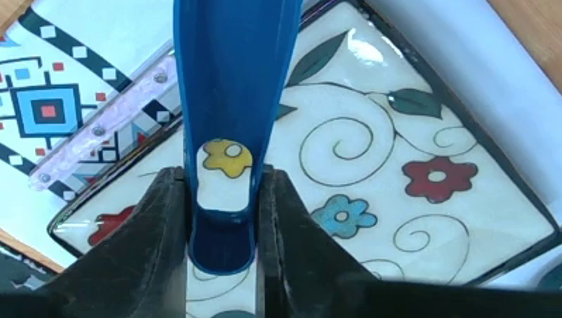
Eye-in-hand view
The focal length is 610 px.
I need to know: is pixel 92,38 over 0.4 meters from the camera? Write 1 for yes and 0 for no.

0

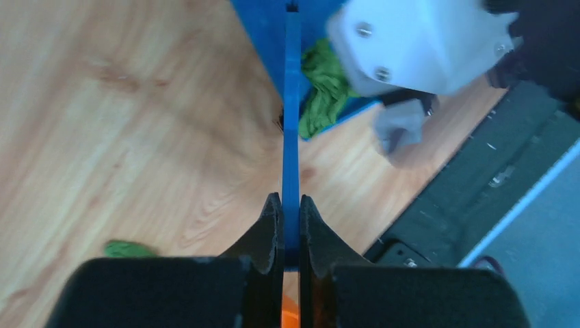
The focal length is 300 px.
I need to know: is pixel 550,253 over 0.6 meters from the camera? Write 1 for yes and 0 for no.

0

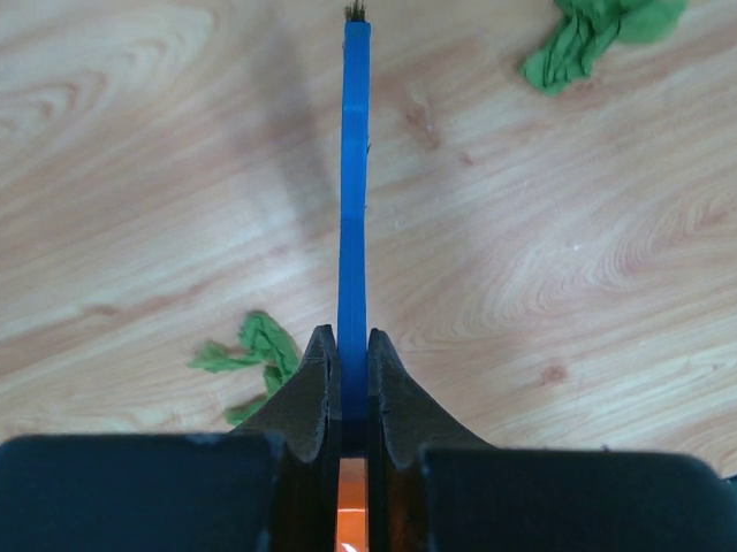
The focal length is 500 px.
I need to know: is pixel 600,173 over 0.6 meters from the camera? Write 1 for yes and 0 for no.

0

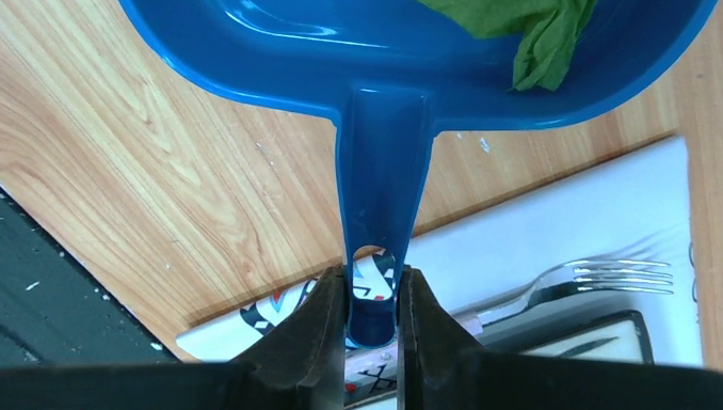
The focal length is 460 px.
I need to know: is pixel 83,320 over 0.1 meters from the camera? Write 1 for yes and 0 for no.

1

